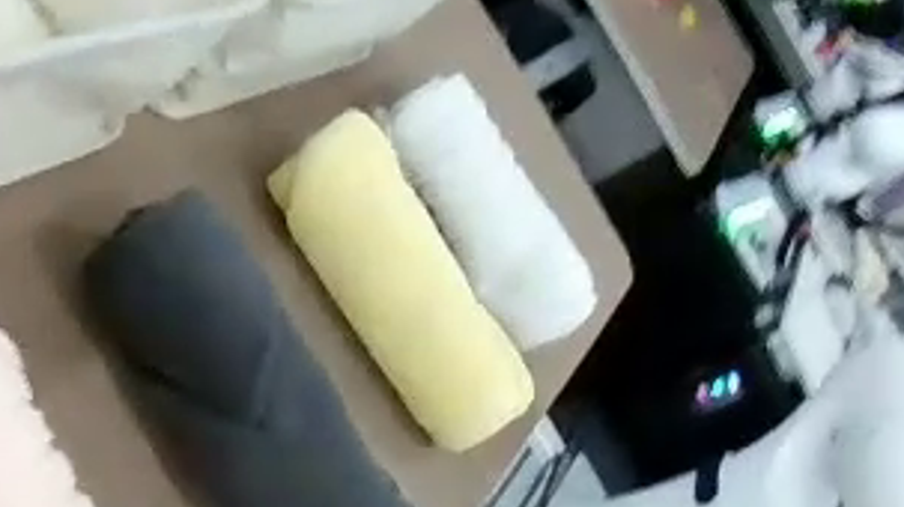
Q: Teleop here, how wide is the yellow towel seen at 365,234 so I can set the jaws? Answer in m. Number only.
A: 0.072
